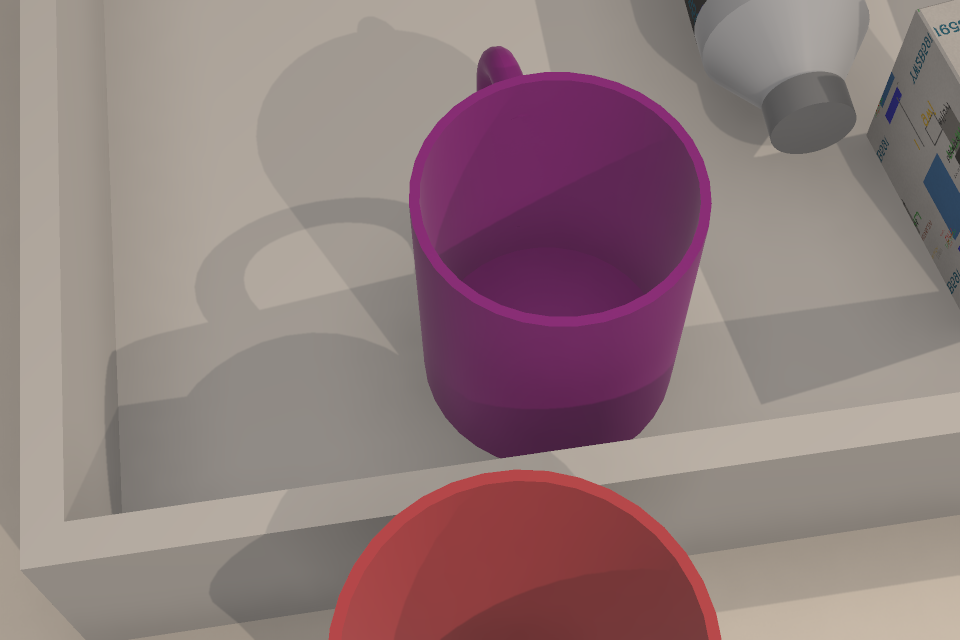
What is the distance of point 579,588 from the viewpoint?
0.392m

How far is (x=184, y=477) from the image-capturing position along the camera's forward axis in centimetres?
46.8

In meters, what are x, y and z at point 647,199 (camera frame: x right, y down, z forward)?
(0.053, -0.038, 0.449)

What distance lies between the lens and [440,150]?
416 mm

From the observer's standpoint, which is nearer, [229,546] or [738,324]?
[229,546]

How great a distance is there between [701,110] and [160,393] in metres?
0.224

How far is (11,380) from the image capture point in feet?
1.601

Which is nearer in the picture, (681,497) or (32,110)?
(681,497)

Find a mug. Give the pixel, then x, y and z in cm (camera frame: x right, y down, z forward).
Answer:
[554,242], at (2.6, -2.7, 50.0)

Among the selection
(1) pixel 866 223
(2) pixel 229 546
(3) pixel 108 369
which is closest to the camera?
(2) pixel 229 546

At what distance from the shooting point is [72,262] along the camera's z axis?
0.440 meters

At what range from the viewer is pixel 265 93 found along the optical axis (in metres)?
0.540

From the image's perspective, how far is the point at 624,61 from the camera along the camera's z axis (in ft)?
1.791

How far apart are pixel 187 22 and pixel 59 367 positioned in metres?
0.199

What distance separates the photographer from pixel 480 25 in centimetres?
55.5

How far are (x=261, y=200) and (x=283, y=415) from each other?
0.086m

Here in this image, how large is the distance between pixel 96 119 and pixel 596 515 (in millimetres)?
259

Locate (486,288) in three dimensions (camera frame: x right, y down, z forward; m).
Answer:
(0.002, -0.011, 0.495)
